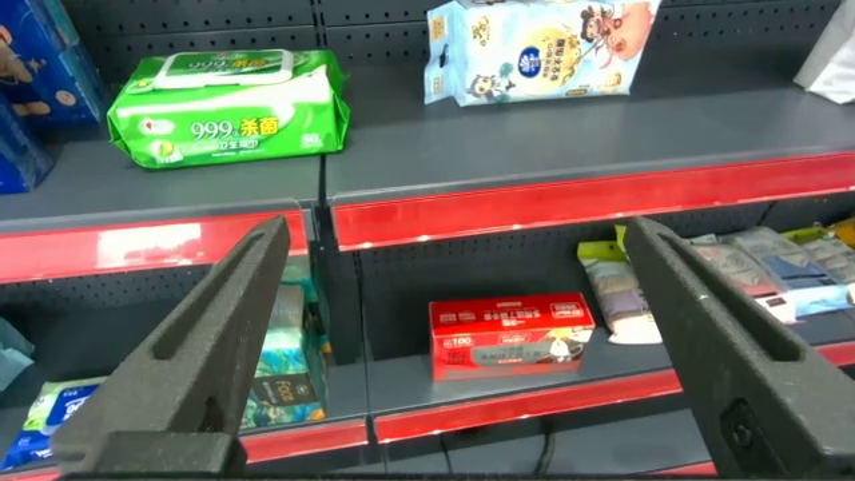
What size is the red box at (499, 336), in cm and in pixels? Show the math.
True size ≈ 23.5 cm
Edge pixels: (432, 341), (592, 331)
Size in pixels = √((592 - 432)² + (341 - 331)²) = 160 px
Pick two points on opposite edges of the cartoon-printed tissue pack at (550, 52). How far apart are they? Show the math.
True size ≈ 23.4 cm
Edge pixels: (430, 52), (641, 52)
Size in pixels = 641 - 430 = 211 px
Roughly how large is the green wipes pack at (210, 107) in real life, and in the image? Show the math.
True size ≈ 19.3 cm
Edge pixels: (109, 116), (339, 96)
Size in pixels = √((339 - 109)² + (116 - 96)²) = 231 px
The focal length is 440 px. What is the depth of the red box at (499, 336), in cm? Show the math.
Depth = focal length · true size / size in pixels = 440 · 23.5 / 160 = 64.6 cm
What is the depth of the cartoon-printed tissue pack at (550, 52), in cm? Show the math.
Depth = focal length · true size / size in pixels = 440 · 23.4 / 211 = 48.8 cm
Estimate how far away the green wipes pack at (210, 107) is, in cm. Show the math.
Depth = focal length · true size / size in pixels = 440 · 19.3 / 231 = 36.8 cm
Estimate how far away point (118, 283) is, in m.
0.800
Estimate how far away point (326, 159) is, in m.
0.422
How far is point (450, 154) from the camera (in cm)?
42.0
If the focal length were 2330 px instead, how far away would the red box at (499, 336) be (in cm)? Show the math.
Depth = focal length · true size / size in pixels = 2330 · 23.5 / 160 = 342.2 cm
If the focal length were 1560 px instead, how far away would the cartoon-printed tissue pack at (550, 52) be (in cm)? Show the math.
Depth = focal length · true size / size in pixels = 1560 · 23.4 / 211 = 173.0 cm
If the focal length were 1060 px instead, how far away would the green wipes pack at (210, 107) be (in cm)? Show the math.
Depth = focal length · true size / size in pixels = 1060 · 19.3 / 231 = 88.6 cm
